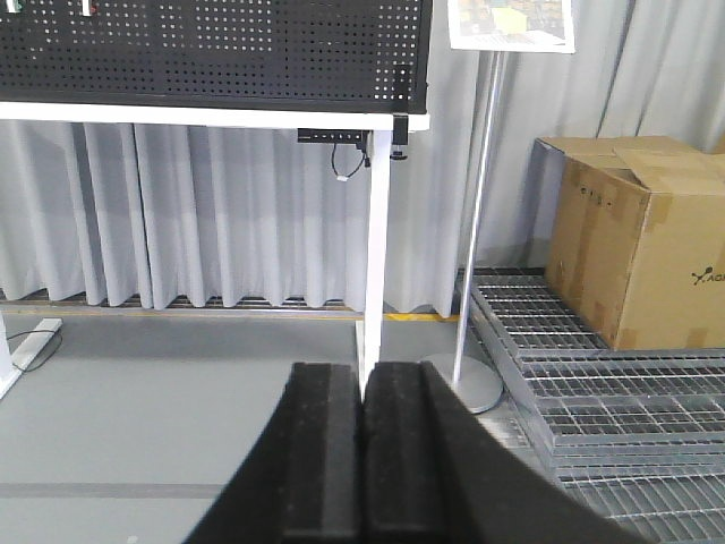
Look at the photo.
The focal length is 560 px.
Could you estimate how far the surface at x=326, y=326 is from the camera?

2.00 metres

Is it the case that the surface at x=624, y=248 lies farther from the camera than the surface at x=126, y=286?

no

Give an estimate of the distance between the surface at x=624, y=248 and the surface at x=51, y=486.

1.48 metres

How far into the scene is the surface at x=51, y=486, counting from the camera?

1.29 metres

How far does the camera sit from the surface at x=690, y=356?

1.53 metres

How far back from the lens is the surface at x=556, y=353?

1.52 metres

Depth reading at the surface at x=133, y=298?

2.07 metres

